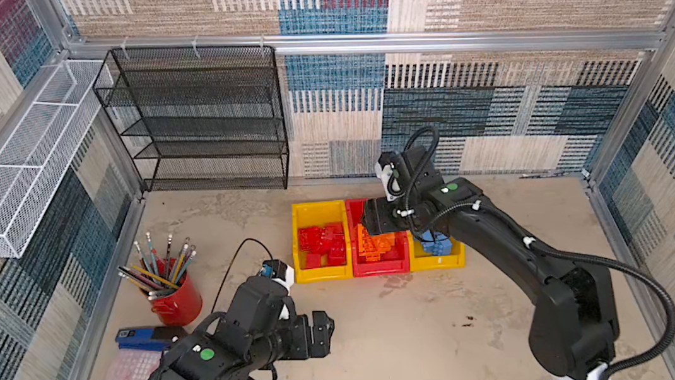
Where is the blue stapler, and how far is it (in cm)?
(136, 339), 92.4 cm
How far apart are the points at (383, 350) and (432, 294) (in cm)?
16.5
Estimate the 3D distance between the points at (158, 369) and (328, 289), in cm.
53.3
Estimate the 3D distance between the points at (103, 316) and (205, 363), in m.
0.613
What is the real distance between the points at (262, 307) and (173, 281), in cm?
42.7
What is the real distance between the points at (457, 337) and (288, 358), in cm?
40.6
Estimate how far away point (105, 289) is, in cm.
109.4
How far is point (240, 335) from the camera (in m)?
0.585
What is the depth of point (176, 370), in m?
0.529
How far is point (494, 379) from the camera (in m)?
0.905
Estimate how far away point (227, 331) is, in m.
0.592
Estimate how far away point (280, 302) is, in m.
0.605
